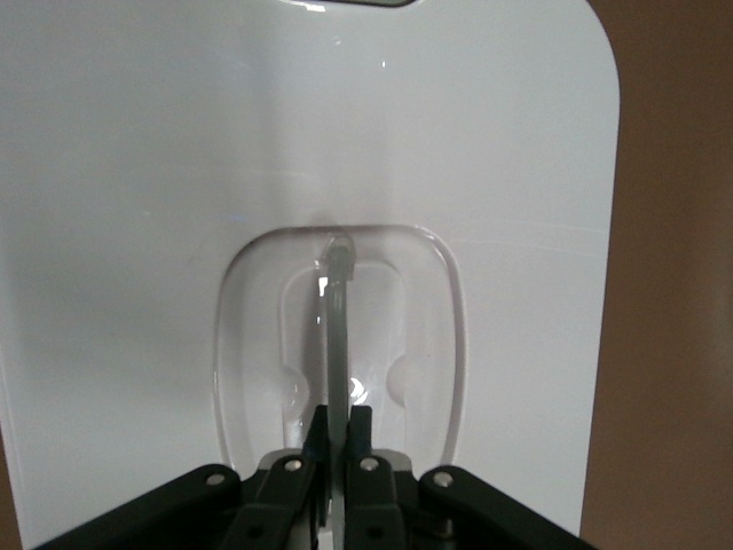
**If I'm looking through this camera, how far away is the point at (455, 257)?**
Roughly 20.3 centimeters.

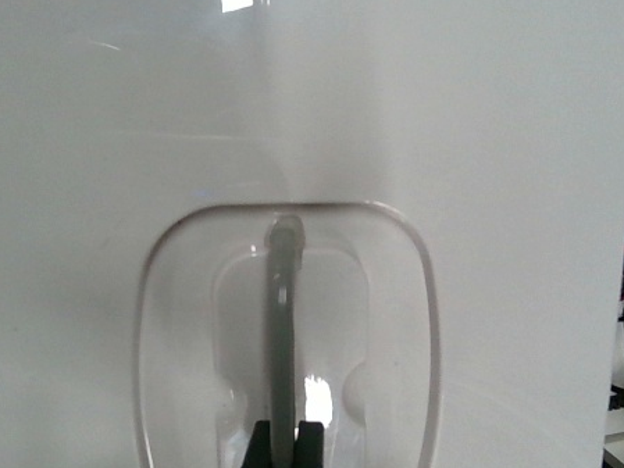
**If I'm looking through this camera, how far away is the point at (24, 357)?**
Roughly 15.2 centimeters.

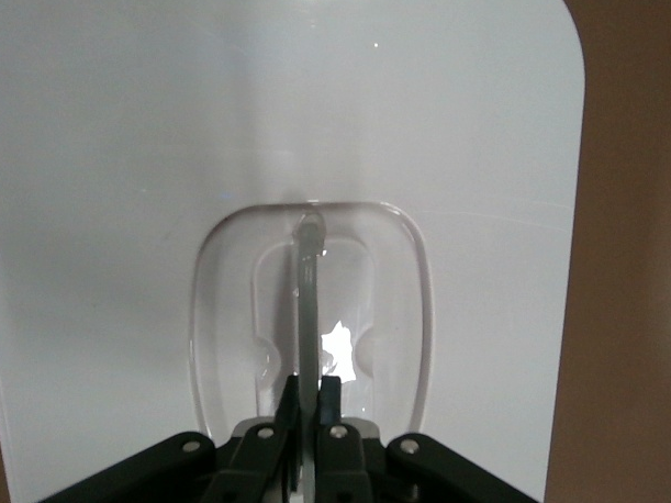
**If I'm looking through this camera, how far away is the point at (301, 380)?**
Roughly 14.1 centimeters.

